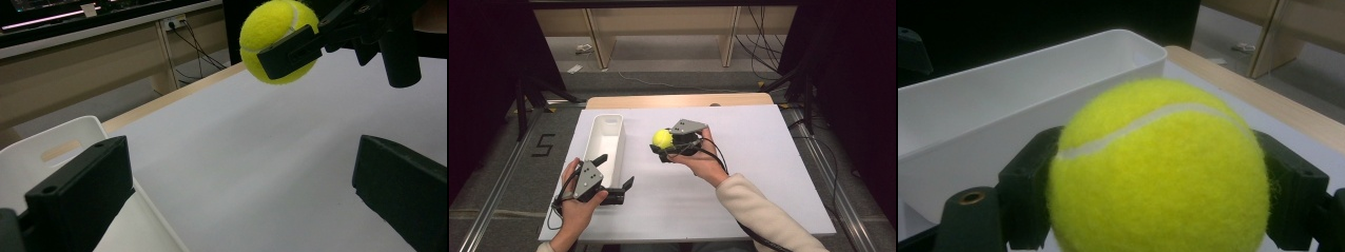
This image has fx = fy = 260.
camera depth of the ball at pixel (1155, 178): 1.9 inches.
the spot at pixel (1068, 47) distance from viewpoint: 12.0 inches.
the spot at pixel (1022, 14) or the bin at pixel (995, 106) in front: The bin at pixel (995, 106).
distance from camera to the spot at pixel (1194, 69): 19.3 inches.
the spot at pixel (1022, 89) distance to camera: 11.5 inches.
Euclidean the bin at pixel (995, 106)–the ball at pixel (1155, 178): 10.9 inches.
